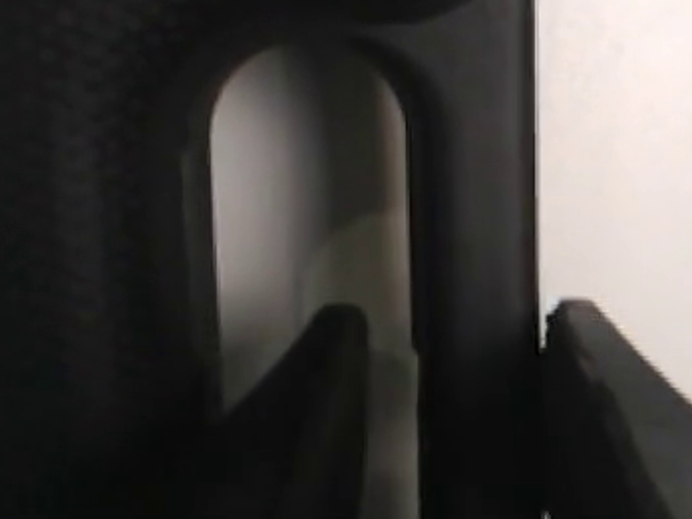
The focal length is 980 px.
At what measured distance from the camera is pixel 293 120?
135 millimetres

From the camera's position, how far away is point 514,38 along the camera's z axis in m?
0.102

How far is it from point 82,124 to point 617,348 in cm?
5.8

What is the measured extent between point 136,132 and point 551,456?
0.192 ft

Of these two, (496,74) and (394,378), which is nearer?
(496,74)

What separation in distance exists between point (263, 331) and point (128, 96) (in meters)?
0.062

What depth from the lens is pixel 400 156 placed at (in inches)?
5.36

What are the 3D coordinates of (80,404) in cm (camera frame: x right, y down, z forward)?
(-2.3, 1.2, 9.1)

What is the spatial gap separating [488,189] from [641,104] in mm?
46

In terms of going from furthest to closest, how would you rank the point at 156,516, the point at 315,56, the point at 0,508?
1. the point at 315,56
2. the point at 0,508
3. the point at 156,516

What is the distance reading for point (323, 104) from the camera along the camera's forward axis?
0.440ft

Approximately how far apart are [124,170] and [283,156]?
0.050m

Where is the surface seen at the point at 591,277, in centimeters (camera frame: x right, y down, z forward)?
(3.7, 0.3, 14.5)

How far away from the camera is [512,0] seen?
10.1 centimetres

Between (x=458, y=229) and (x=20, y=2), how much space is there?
0.049 metres

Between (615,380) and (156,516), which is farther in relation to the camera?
(615,380)

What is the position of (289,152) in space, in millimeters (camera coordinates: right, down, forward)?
(-8, -15, 136)

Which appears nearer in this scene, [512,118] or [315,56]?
[512,118]

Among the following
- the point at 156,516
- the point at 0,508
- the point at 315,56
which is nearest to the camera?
the point at 156,516

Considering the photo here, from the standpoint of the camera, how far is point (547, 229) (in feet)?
0.469

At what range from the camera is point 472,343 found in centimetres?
10.9

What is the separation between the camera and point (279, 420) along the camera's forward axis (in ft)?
0.289

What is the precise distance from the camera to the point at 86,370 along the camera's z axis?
3.56 inches
